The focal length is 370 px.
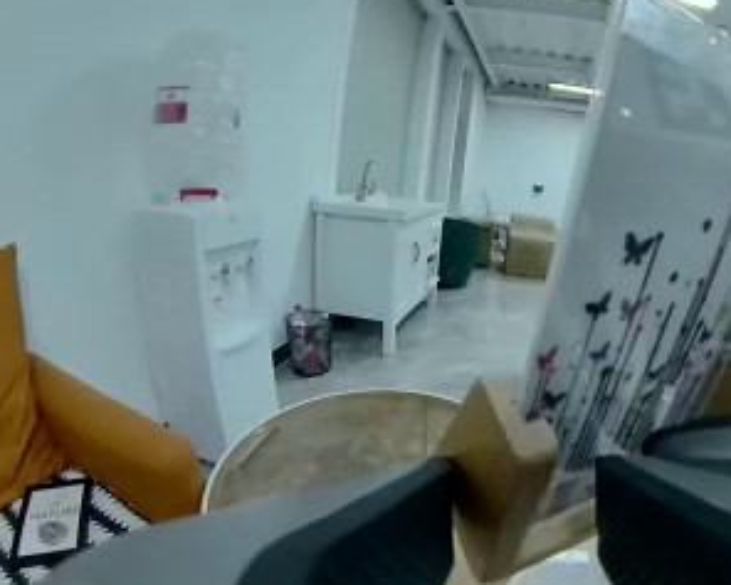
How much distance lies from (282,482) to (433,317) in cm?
181.8

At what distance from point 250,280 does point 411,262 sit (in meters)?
1.055

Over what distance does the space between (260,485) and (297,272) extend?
1.274 meters

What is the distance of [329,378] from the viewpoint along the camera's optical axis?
1.790 metres

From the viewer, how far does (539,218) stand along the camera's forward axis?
370.4cm

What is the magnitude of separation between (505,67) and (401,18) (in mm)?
2024

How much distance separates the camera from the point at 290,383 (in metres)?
1.750

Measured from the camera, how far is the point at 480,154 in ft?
14.617

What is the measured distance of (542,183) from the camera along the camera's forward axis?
4187 mm

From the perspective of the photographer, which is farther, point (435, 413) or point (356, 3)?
point (356, 3)

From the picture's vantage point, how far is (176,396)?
1.200 m

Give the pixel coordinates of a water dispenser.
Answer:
(198,275)

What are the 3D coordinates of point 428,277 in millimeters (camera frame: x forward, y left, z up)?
(2434, -402, 95)

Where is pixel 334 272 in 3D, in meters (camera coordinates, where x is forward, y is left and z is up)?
(2.000, 0.160, 0.100)

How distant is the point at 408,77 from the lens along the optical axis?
2973 mm

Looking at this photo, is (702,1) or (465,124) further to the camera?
(465,124)

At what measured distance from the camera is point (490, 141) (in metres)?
4.378
